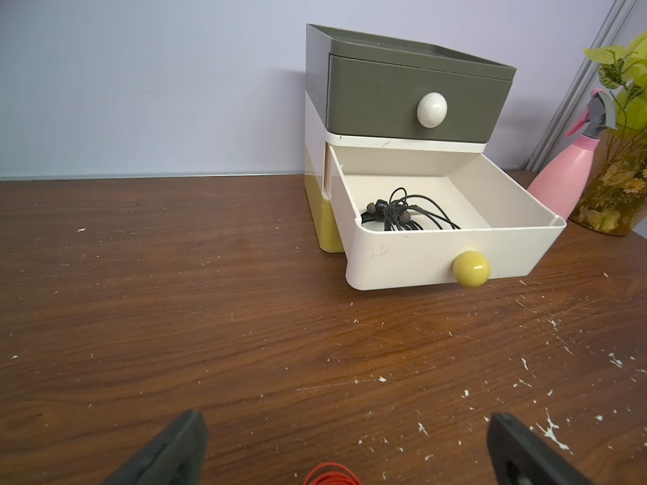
(1) How far from the tips of my gripper is the knob at (x=432, y=106)? Report lengths in centimetres. Digits only.
Solution: 26.9
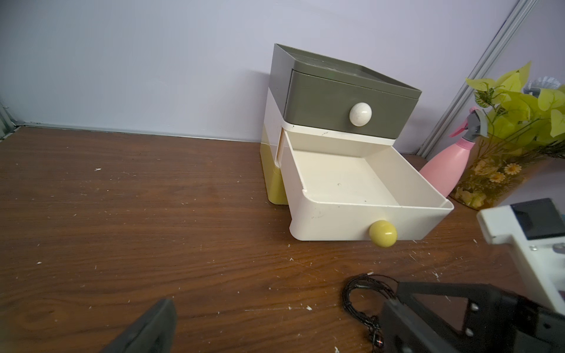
(2) How far from the tips of my gripper is the cream drawer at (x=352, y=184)? Report lengths in centimetres. Digits only.
Solution: 26.5
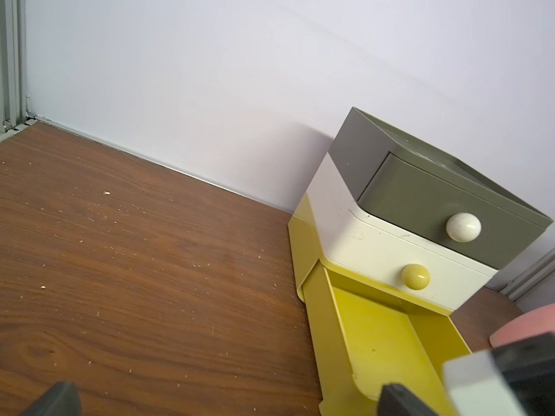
(3) How far from the tips of my gripper is the white knob? Report lengths in centimetres. Digits only.
Solution: 31.1
